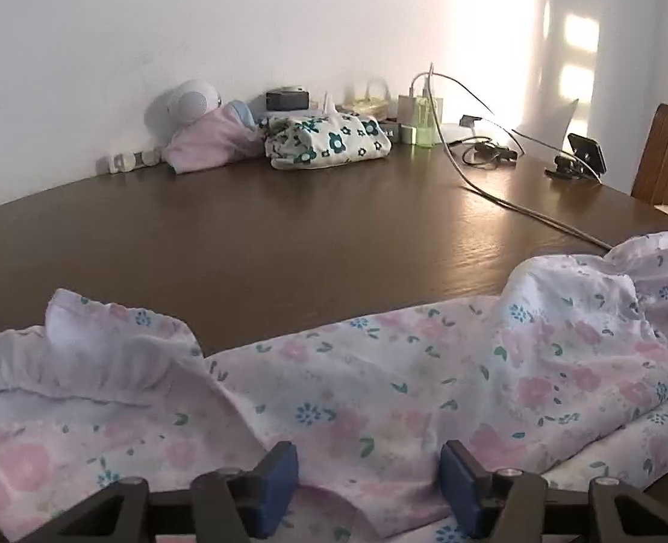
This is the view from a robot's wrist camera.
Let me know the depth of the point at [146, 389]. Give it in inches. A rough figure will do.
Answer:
7 in.
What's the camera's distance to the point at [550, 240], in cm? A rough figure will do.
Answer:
38 cm.
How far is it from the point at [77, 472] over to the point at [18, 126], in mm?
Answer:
683 mm.
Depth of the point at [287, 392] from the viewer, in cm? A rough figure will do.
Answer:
17 cm.
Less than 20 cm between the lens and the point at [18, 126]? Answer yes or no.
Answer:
No.
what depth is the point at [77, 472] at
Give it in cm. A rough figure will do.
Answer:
14 cm.
